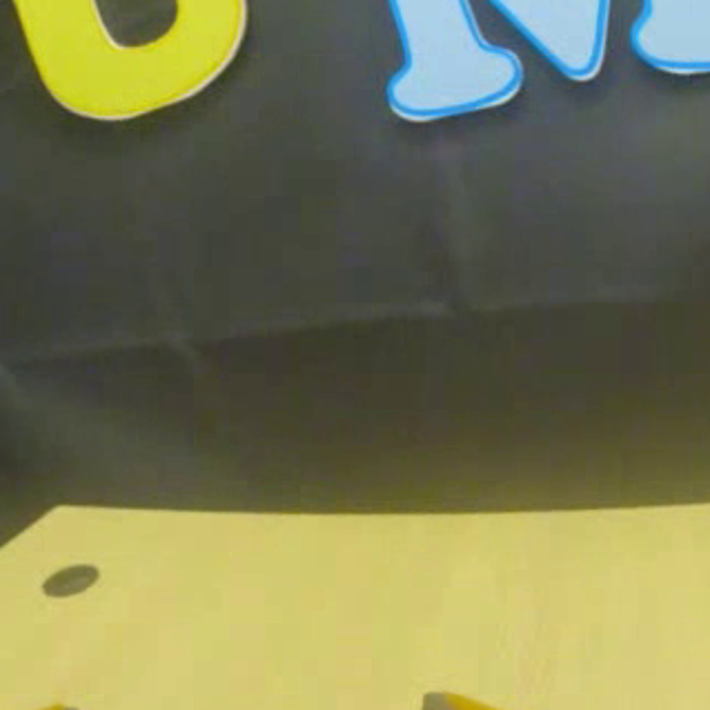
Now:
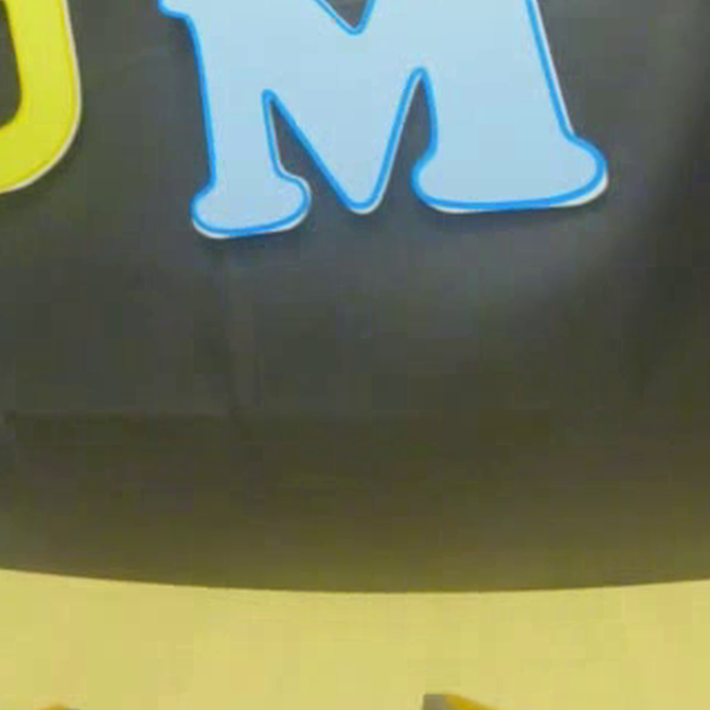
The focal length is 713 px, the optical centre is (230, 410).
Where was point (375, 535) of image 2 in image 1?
[626, 448]
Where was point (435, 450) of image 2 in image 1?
[689, 344]
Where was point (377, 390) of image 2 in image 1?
[622, 278]
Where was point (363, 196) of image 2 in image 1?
[581, 63]
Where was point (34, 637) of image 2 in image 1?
[252, 583]
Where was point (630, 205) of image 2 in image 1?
out of view
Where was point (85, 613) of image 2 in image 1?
[308, 553]
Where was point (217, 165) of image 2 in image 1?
[411, 45]
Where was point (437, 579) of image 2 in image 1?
[693, 497]
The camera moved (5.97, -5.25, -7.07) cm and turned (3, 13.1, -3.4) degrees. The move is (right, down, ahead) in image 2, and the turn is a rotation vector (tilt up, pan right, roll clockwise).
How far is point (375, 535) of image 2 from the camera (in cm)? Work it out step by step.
In image 1: (626, 448)
Lens distortion: too large to triangulate
Depth by eye ~ 64.1 cm
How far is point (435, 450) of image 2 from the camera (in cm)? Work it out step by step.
In image 1: (689, 344)
Lens distortion: too large to triangulate
Depth by eye ~ 59.6 cm
